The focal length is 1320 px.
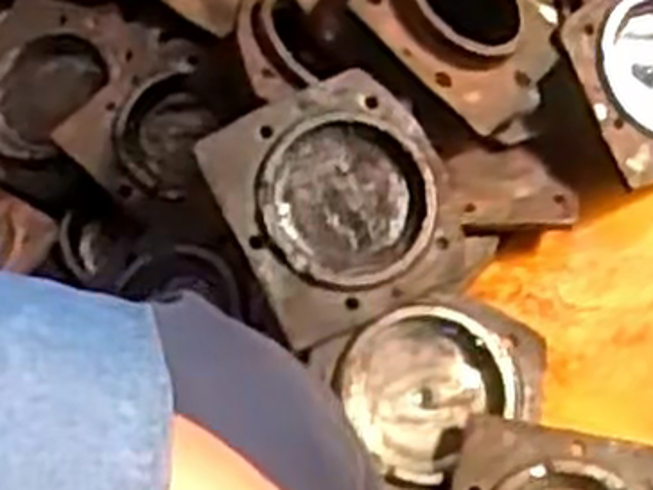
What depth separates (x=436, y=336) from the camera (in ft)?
3.08

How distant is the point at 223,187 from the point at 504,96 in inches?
9.86

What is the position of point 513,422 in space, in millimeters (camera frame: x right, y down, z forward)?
(129, 123, 903)

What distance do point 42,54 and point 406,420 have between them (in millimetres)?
560

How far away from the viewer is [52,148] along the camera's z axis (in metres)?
1.17

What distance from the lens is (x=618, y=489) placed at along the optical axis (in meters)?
0.88

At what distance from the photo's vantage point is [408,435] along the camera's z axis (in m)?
0.91

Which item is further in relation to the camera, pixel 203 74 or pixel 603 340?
pixel 203 74

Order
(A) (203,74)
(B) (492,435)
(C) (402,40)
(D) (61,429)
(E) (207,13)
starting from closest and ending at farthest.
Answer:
(D) (61,429) < (B) (492,435) < (C) (402,40) < (A) (203,74) < (E) (207,13)

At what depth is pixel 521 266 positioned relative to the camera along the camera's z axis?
106.0 cm

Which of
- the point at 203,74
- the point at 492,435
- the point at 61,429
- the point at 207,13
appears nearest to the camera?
the point at 61,429

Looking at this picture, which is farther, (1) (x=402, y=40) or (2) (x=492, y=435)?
(1) (x=402, y=40)

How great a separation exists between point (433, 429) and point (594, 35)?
0.39m

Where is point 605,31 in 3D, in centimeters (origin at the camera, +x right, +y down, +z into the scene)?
(23.6, -18.1, 110.4)

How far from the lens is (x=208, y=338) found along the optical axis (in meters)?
0.41

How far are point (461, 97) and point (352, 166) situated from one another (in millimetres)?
106

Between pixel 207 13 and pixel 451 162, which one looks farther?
pixel 207 13

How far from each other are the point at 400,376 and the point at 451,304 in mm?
64

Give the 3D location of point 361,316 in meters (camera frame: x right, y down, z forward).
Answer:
(0.025, 0.050, 0.926)

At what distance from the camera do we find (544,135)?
1.10 metres

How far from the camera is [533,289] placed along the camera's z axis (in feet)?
3.46

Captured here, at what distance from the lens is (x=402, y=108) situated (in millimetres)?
990

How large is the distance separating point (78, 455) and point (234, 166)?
0.66 meters
